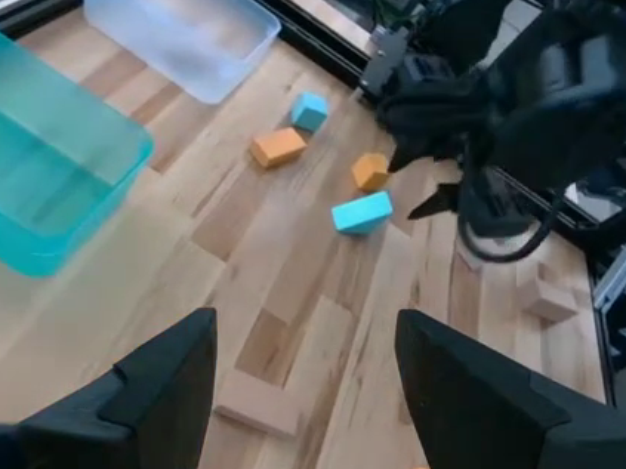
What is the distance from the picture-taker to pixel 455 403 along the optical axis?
80mm

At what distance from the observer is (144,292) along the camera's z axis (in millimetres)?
349

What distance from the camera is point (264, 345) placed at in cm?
37.7

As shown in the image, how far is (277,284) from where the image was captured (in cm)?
41.7

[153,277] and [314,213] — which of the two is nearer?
[153,277]

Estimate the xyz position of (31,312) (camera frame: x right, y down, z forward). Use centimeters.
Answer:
(-18.6, 5.2, 30.0)

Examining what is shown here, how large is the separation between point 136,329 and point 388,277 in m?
0.26

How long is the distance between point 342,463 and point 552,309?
0.35 m

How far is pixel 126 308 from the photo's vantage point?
1.101 ft

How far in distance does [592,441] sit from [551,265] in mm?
680

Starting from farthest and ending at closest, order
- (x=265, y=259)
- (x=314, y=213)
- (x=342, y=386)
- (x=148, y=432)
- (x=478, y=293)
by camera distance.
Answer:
(x=478, y=293) → (x=314, y=213) → (x=265, y=259) → (x=342, y=386) → (x=148, y=432)

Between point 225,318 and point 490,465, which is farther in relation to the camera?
point 225,318

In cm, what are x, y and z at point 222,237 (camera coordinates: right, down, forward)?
(-8.0, 0.3, 41.6)

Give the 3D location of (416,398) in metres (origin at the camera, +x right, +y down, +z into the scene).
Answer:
(0.020, 0.032, 0.095)

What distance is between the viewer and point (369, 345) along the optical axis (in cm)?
43.2

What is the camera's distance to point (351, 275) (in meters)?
0.47

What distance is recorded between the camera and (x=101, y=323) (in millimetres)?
320

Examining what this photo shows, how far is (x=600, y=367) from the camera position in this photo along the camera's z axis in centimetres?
58.8

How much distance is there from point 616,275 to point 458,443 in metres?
0.71

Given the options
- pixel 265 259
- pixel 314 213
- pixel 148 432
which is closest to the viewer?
pixel 148 432

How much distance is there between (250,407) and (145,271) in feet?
0.42

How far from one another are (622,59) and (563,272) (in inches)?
17.36

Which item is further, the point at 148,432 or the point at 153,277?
the point at 153,277
